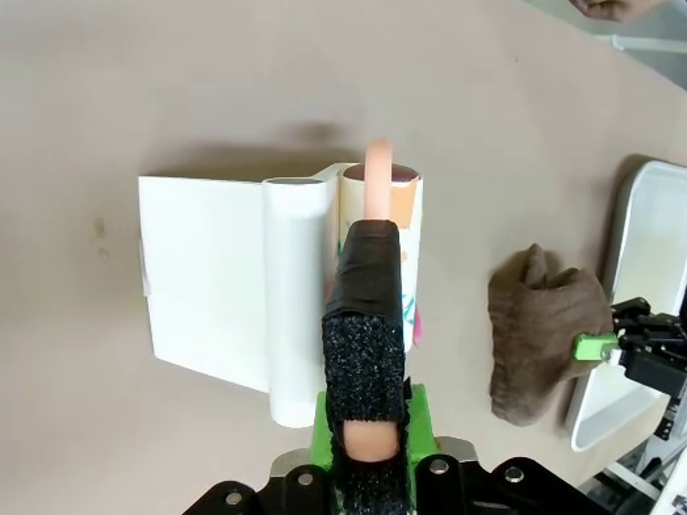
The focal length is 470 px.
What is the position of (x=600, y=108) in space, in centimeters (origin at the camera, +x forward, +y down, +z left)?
(38.6, -14.5, -23.8)

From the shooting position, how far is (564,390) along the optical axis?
492mm

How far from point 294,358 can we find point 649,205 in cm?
48.6

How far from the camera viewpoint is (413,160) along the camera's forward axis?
0.304 meters

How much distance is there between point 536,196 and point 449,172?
10.1 cm

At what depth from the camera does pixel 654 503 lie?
1605 millimetres

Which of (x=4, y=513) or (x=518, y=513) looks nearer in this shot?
(x=518, y=513)

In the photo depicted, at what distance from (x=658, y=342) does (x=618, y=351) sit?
40 millimetres

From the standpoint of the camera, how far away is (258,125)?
25.1cm

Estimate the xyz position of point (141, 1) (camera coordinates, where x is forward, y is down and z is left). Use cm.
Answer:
(20.1, -13.0, 10.2)

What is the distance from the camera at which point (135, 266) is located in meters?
0.239

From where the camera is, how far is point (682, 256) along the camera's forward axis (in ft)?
1.871

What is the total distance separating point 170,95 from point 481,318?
0.290 m

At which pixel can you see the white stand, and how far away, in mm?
(206, 285), 223 mm

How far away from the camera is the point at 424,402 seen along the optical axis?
13.4 cm

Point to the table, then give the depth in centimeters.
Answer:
(133, 76), 21.2 centimeters

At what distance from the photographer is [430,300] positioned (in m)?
0.346

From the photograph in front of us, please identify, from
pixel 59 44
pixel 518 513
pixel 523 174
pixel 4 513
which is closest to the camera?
pixel 518 513

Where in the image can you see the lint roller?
[407,216]

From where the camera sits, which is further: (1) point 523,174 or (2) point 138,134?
(1) point 523,174
